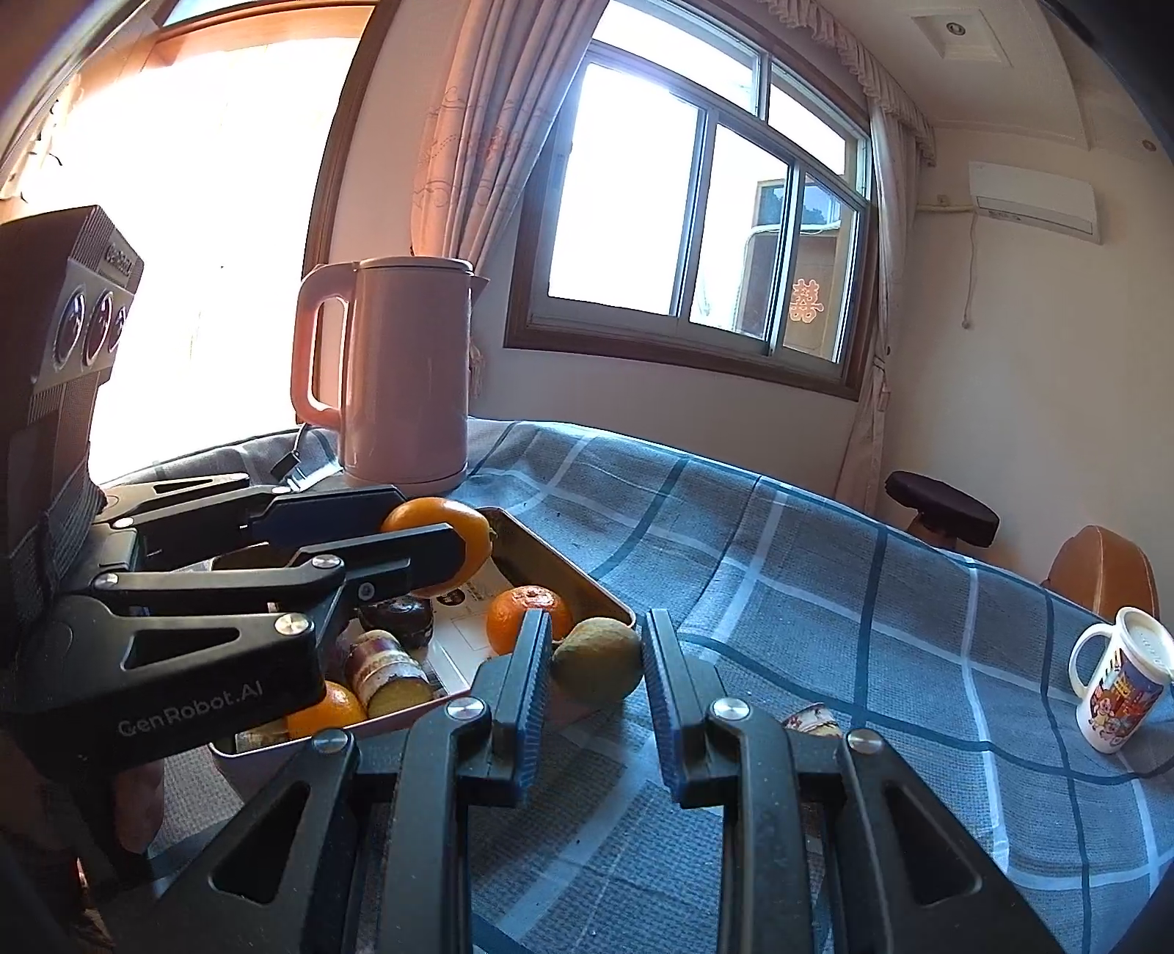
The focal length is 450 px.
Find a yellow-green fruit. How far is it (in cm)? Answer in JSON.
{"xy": [596, 667], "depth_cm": 11.6}
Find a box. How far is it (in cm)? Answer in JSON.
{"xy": [523, 558], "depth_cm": 29.5}
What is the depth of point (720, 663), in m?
0.250
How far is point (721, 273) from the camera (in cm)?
149.5
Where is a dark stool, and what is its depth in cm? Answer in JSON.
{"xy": [947, 518], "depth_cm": 145.2}
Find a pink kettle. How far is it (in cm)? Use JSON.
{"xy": [401, 419], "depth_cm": 39.3}
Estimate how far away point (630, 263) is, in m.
1.311
